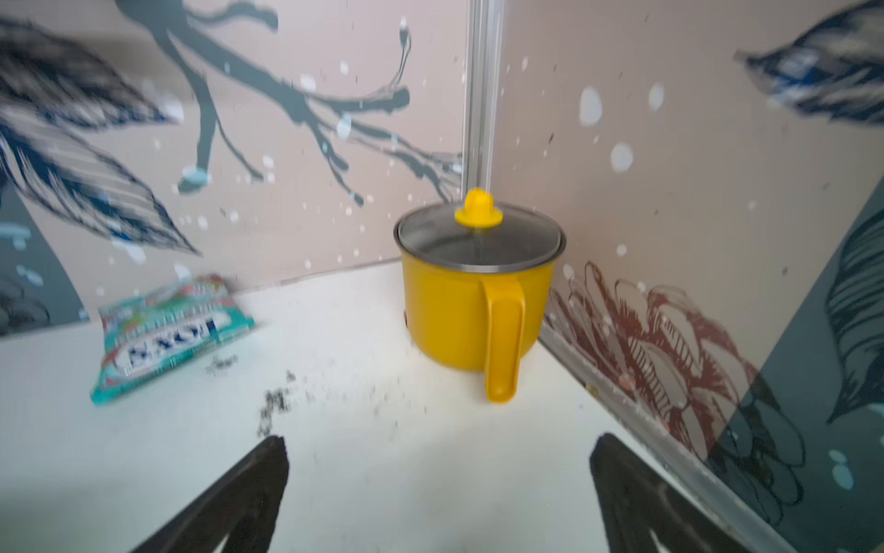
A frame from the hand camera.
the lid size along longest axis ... 16.8 cm
